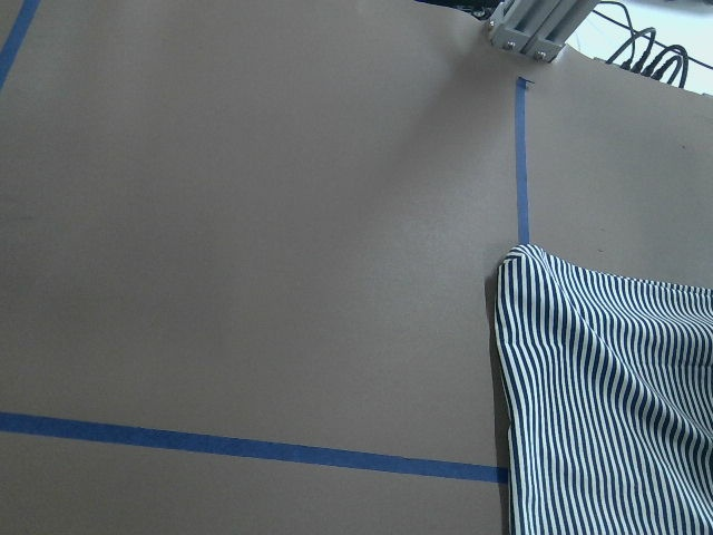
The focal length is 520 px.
The photo places pixel [524, 22] at a depth of 46.5cm.
In this image, the depth of pixel [558, 116] is roughly 48.0cm.
Pixel [300, 96] sits 40.9cm from the camera.
Pixel [57, 508] is at a depth of 27.5cm.
The range from the camera to pixel [684, 104] is 53.8cm.
Comparing how far pixel [588, 408] and pixel [154, 518] are from the camera, the farther is pixel [588, 408].
